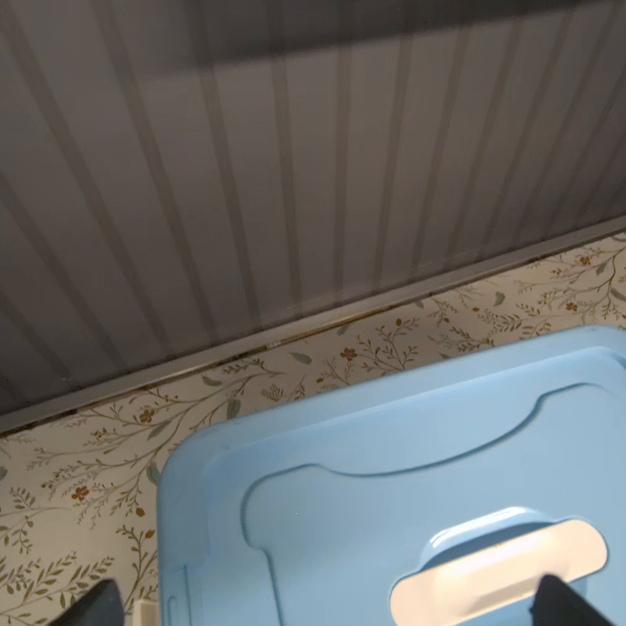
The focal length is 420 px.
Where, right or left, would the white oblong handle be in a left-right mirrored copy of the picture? left
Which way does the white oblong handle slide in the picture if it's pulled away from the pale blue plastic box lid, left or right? right
